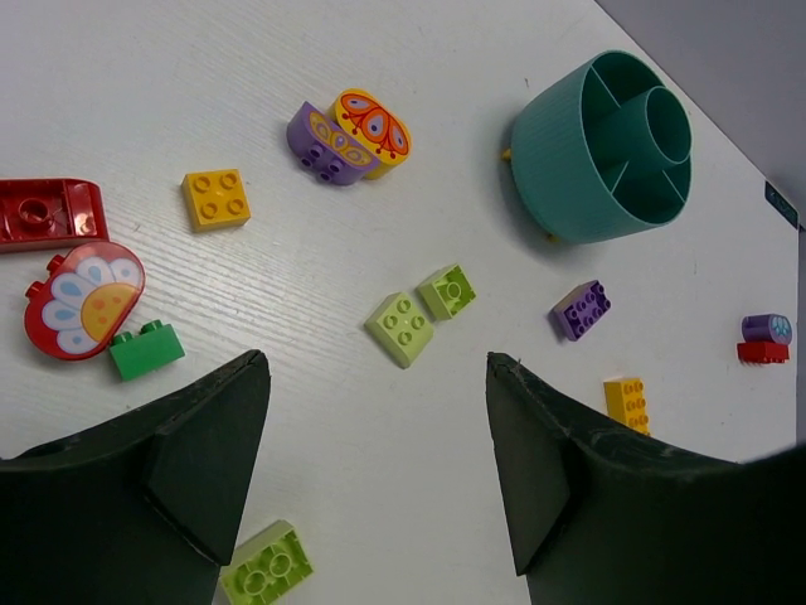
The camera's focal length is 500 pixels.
[request] To shift a digital zoom from framing the yellow brick @ 217,197 to framing the lime bricks @ 401,328, which horizontal direction must the view pan in the image, left or right?
[reply] Right
[request] Suppose the lime bricks @ 401,328 and the small dark green brick @ 145,349 swapped spots. In the image, which side of the small dark green brick @ 145,349 would the lime bricks @ 401,328 then be on: right or left?
[reply] Left
